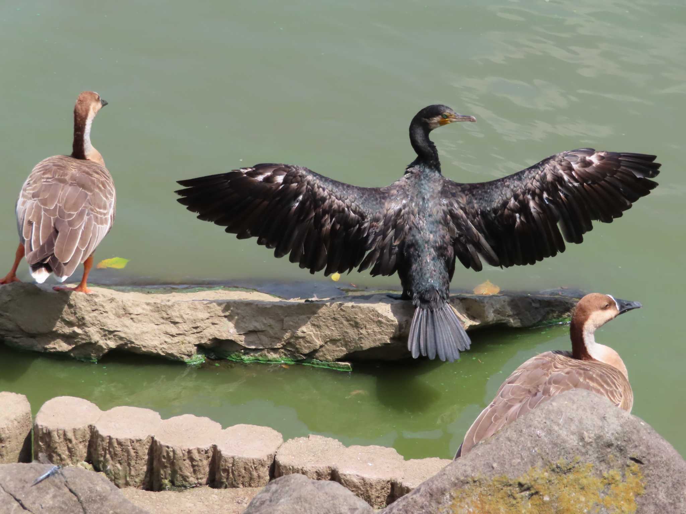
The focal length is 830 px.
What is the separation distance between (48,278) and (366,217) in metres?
2.80

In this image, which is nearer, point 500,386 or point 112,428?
point 112,428

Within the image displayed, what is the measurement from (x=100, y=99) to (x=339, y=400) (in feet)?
10.8

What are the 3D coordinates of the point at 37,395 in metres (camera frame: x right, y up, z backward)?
(-1.90, -0.86, -5.13)

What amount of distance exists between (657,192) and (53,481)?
6467mm

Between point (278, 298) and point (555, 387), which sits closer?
point (555, 387)

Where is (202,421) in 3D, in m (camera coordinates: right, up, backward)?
(-0.74, -0.87, -4.36)

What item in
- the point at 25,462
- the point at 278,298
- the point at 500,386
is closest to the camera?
the point at 25,462

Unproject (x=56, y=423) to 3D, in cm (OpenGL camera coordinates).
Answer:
(-145, -84, -418)

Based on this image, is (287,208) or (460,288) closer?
(287,208)

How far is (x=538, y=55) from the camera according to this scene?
9.62 metres

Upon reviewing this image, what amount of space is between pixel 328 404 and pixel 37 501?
8.07 ft

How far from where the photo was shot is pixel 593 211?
616 centimetres

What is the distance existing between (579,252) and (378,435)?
322cm

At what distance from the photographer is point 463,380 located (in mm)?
5602

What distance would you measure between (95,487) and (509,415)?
195cm

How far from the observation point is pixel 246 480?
4133 millimetres

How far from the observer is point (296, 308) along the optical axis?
5559 mm

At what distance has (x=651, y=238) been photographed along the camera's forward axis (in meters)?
7.41

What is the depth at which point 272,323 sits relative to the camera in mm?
5566

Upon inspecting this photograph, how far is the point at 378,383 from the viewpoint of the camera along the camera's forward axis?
217 inches

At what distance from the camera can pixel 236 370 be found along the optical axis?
18.1 ft

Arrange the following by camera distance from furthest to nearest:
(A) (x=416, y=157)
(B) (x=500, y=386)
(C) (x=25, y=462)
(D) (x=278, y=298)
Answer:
(A) (x=416, y=157) → (D) (x=278, y=298) → (B) (x=500, y=386) → (C) (x=25, y=462)
